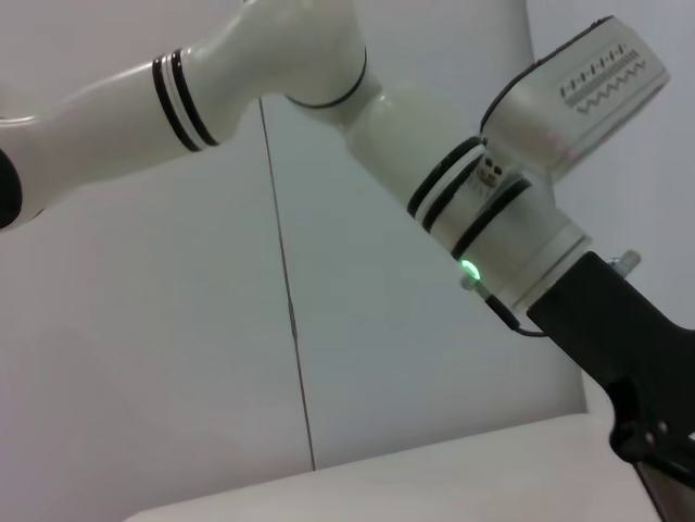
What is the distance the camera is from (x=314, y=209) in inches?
32.31

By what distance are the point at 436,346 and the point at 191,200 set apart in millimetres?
363

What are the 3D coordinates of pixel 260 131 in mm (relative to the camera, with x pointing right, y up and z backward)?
(-115, 160, -801)

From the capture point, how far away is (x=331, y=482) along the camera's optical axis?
2.535 ft

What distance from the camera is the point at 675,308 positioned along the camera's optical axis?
2.337ft

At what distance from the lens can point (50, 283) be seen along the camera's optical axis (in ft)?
2.490

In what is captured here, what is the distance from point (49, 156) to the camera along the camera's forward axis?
0.356m

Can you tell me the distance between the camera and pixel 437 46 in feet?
2.780

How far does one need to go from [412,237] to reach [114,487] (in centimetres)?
47.0

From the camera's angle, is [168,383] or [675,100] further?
[168,383]

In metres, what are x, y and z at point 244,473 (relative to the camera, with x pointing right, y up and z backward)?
(-0.135, -0.260, -0.815)

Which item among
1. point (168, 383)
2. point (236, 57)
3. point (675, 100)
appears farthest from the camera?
point (168, 383)

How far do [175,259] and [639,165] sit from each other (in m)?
0.539

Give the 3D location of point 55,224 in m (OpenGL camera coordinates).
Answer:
(-0.341, 0.044, -0.757)

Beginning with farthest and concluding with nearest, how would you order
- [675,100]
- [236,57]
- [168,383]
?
1. [168,383]
2. [675,100]
3. [236,57]

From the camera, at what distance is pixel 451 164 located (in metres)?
0.358

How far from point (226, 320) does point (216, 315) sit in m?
0.013

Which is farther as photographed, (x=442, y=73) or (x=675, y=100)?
(x=442, y=73)

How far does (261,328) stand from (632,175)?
0.467 m

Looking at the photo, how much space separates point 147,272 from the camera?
2.563 feet

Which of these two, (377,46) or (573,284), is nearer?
(573,284)

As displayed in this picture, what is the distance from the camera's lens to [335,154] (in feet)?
2.703

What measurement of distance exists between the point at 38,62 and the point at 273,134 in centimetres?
27.0
